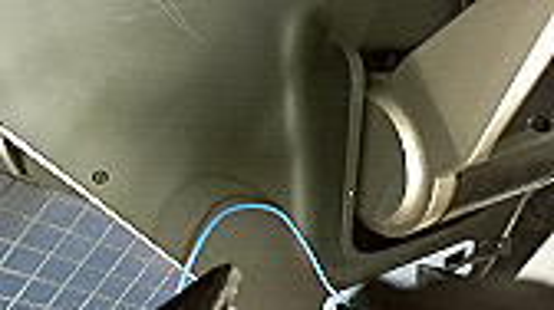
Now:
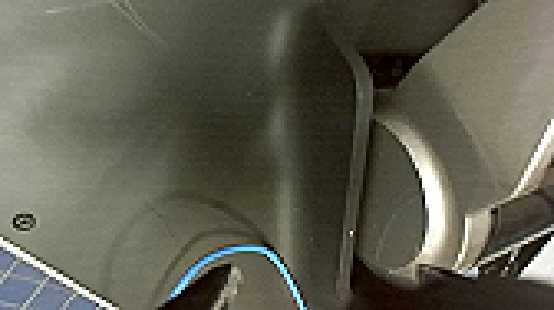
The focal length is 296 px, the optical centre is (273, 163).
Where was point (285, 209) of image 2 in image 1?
[296, 175]
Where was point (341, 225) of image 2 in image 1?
[341, 187]
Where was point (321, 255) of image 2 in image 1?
[327, 214]
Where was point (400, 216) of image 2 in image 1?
[388, 174]
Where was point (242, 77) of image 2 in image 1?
[261, 66]
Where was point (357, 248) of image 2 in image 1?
[357, 209]
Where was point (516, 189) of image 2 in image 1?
[475, 148]
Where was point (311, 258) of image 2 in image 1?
[319, 217]
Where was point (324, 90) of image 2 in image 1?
[327, 75]
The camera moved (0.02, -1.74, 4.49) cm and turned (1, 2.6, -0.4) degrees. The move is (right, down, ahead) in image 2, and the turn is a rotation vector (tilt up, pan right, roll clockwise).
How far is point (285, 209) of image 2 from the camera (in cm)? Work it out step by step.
Same point in image 1: (296, 175)
Lens distortion: small
Without the rotation = (296, 175) rotated by (-1, -2.6, 0.4) degrees = (282, 180)
Disparity in y = 180 - 209 = -29 px
Pixels from centre = 180 - 163 = 17 px
Depth = (focal length × move down - pixels from centre × move ahead) / disparity = (296 × (-1.74) - 17 × 4.49) / (-29) = (-515.04 - 76.33) / (-29) = -591.37 / (-29) = 20.4 cm
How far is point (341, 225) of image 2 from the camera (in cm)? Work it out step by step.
Same point in image 1: (341, 187)
Lens distortion: small
Without the rotation = (341, 187) rotated by (-1, -2.6, 0.4) degrees = (327, 192)
Disparity in y = 192 - 225 = -33 px
Pixels from centre = 192 - 163 = 29 px
Depth = (focal length × move down - pixels from centre × move ahead) / disparity = (296 × (-1.74) - 29 × 4.49) / (-33) = (-515.04 - 130.21) / (-33) = -645.25 / (-33) = 19.6 cm
